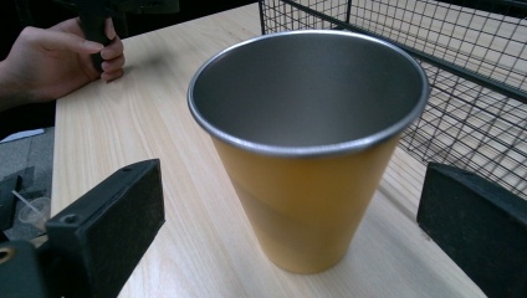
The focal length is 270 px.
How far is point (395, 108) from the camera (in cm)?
10.9
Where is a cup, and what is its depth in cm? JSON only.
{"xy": [310, 149], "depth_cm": 7.1}
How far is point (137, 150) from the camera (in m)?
0.250
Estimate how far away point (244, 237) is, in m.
0.176
